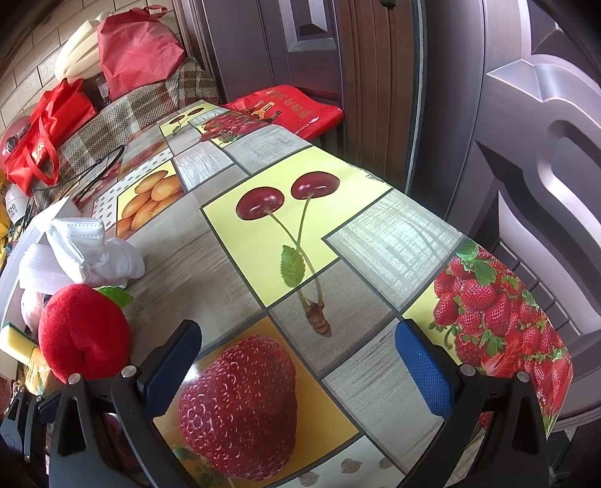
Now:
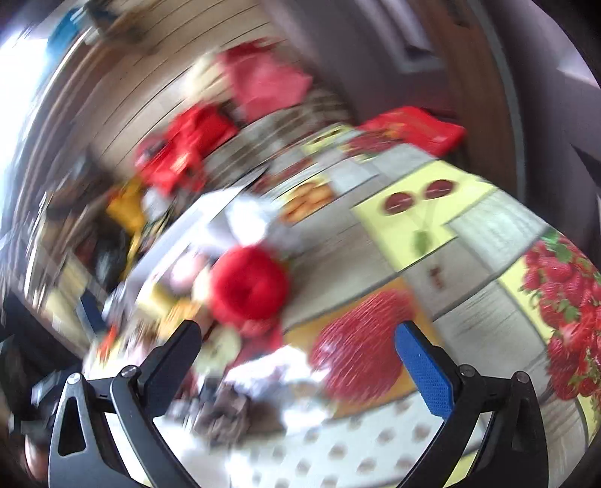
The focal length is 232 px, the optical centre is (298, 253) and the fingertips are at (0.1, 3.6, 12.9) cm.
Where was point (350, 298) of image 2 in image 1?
[207, 347]
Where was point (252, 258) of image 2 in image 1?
[76, 307]
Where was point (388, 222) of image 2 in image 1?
[248, 231]
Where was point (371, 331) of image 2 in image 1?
[245, 392]
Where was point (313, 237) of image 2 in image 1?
[155, 251]
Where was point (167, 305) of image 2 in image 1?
[28, 347]
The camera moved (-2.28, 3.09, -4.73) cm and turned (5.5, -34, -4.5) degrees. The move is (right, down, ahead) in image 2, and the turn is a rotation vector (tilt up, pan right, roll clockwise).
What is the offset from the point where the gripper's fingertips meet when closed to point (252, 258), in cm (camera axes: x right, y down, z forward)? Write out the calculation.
Same point in image 1: (76, 307)
Lens distortion: too large to triangulate
Depth ≈ 17.0 cm
Right of the camera = (x - centre x) * depth / focal length = (252 - 298) * 17.0 / 232 = -3.4 cm
Down from the camera = (y - centre y) * depth / focal length = (258 - 253) * 17.0 / 232 = 0.4 cm
From the fingertips = (right, down, depth) - fingertips = (-3.4, 0.4, 17.0) - (0.1, 3.6, 12.9) = (-3.5, -3.2, 4.1) cm
Would the fingertips close on that exact spot? no
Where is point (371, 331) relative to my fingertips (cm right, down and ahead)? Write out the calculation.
Same point in image 1: (245, 392)
Lens distortion: too large to triangulate
Depth ≈ 14.3 cm
Right of the camera ≈ 4.9 cm
Down from the camera ≈ 5.2 cm
From the fingertips = (right, down, depth) - fingertips = (4.9, 5.2, 14.3) - (0.1, 3.6, 12.9) = (4.8, 1.6, 1.4) cm
Would the fingertips close on that exact spot? no
